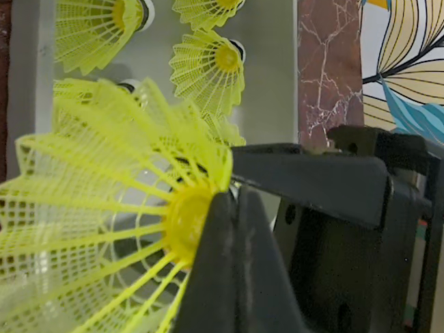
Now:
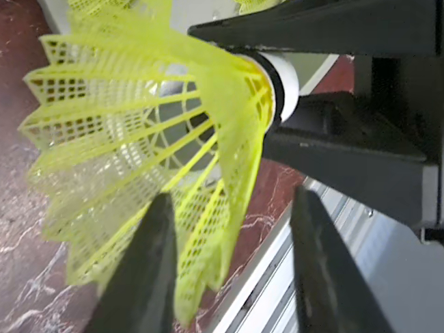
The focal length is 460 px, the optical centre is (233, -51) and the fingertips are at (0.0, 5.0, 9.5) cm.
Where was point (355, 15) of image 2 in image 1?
[317, 167]
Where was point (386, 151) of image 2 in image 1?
out of view
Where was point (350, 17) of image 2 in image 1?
[312, 168]
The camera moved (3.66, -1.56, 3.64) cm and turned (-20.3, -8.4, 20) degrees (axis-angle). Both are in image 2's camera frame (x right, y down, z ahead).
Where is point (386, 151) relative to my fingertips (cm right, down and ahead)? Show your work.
Match in image 1: out of view, so can't triangulate
Depth ≈ 14.2 cm
Right of the camera ≈ 4.7 cm
Down from the camera ≈ 5.8 cm
Offset = (right, down, depth) - fingertips = (4.7, 5.8, 14.2) - (0.0, 5.0, 9.5) = (4.7, 0.8, 4.7) cm
Between the fingers? no
